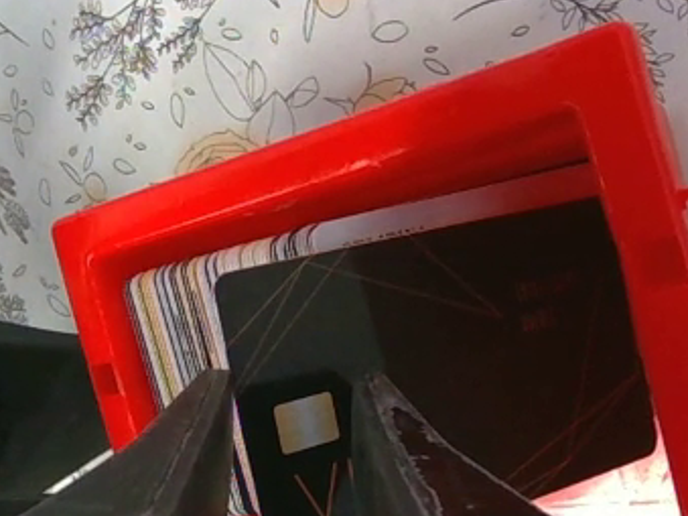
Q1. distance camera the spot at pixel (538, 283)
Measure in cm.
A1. Approx. 15.1 cm

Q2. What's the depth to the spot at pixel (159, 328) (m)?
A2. Approx. 0.173 m

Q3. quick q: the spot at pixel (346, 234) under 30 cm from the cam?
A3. Yep

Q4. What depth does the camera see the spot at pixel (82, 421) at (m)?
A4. Approx. 0.256 m

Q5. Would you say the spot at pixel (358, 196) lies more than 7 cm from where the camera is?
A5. Yep

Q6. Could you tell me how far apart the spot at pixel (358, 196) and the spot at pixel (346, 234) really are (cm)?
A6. Approx. 0.9 cm

